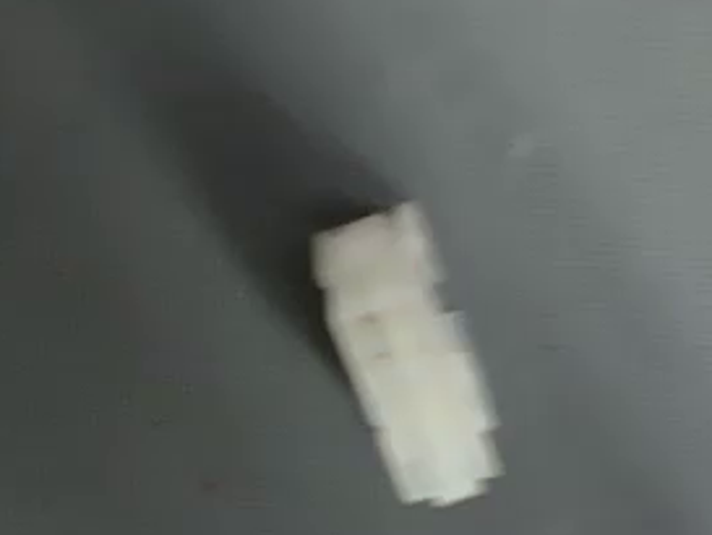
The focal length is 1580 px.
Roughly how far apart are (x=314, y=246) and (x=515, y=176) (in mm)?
24

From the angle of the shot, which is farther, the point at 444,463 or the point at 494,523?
the point at 494,523

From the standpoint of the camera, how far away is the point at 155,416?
0.615 ft

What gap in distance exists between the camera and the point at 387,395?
166 millimetres

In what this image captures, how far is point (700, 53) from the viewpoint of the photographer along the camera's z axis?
17.5 centimetres

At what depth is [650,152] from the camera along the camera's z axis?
0.179m

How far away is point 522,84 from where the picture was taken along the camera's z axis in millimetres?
176

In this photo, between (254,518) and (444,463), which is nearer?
(444,463)

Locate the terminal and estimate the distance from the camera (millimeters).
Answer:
(410, 353), 165 millimeters

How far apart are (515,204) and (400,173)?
0.014 meters

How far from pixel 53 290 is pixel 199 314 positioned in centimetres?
1.7

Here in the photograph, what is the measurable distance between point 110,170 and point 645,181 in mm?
60

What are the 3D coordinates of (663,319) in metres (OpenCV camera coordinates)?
(0.036, 0.006, 0.185)

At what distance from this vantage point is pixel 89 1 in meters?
0.172

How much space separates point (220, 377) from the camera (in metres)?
0.186

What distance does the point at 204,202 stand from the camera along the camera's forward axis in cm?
17.9

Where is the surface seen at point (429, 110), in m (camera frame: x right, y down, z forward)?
(0.008, -0.017, 0.177)
